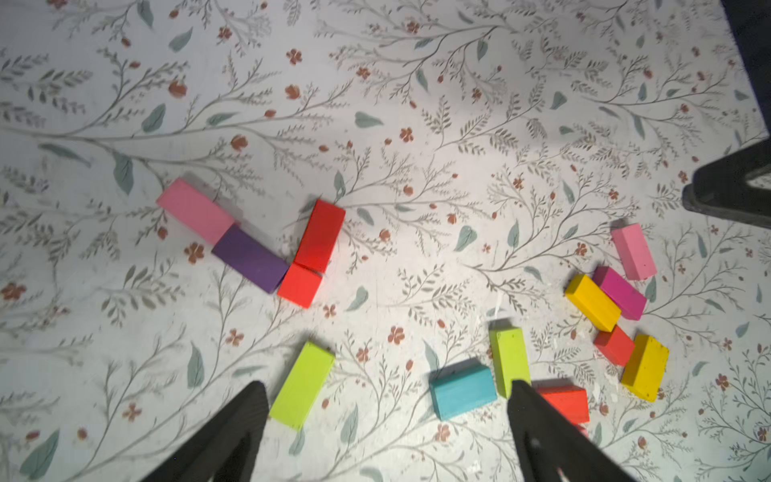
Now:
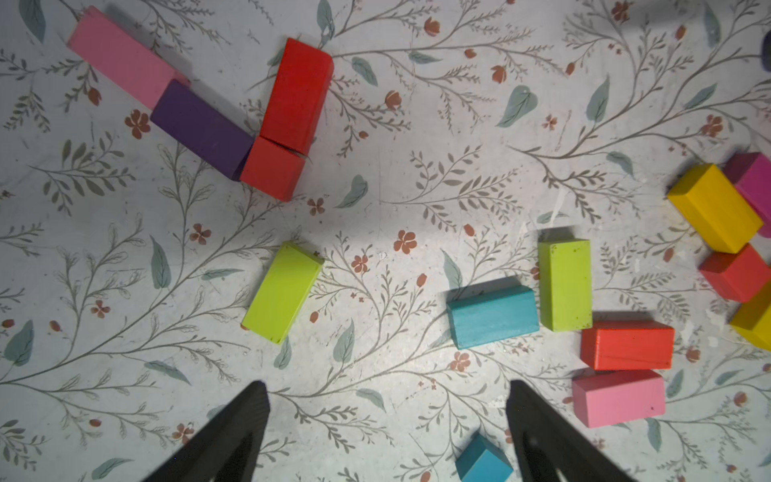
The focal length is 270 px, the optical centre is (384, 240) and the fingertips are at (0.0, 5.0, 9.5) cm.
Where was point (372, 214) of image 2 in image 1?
[372, 315]
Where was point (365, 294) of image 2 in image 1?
[366, 380]
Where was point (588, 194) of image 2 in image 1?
[516, 294]
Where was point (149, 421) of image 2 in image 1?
out of view
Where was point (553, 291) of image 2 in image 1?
[503, 367]
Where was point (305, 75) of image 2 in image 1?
[327, 222]
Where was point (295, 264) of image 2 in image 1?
[314, 358]
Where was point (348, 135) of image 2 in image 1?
[354, 258]
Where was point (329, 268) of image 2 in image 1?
[339, 360]
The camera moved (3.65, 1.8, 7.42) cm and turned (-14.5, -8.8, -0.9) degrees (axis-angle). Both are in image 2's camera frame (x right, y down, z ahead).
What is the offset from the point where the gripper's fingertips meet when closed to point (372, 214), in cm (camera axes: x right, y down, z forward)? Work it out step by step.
Match in image 1: (372, 315)
Lens distortion: small
With the camera's turn undone = (372, 315) rotated by (14.5, 8.8, 0.9) degrees = (413, 245)
Parallax in x = 413 - 372 = 41 px
Pixels from centre = 413 - 384 = 29 px
Depth = (focal length * move right - pixels from centre * move ahead) / parallax = (270 * 3.65 - 29 * 7.42) / 41 = (985.5 - 215.18) / 41 = 770.32 / 41 = 18.8 cm
Right of the camera = (x - centre x) * depth / focal length = (372 - 384) * 18.8 / 270 = -0.8 cm
Down from the camera = (y - centre y) * depth / focal length = (214 - 240) * 18.8 / 270 = -1.8 cm
From the fingertips = (right, down, depth) - fingertips = (-0.8, -1.8, 18.8) - (0.0, 5.0, 9.5) = (-0.8, -6.8, 9.3) cm
Is that point where the fingertips would close? no
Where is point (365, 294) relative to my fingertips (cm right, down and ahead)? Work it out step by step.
Match in image 1: (366, 380)
Lens distortion: small
With the camera's turn undone = (366, 380) rotated by (14.5, 8.8, 0.9) degrees = (406, 302)
Parallax in x = 406 - 365 = 41 px
Pixels from centre = 406 - 384 = 22 px
Depth = (focal length * move right - pixels from centre * move ahead) / parallax = (270 * 3.65 - 22 * 7.42) / 41 = (985.5 - 163.24) / 41 = 822.26 / 41 = 20.1 cm
Right of the camera: about -1.5 cm
Down from the camera: about 3.7 cm
From the fingertips = (right, down, depth) - fingertips = (-1.5, 3.7, 20.1) - (0.0, 5.0, 9.5) = (-1.5, -1.3, 10.6) cm
Is that point where the fingertips would close? no
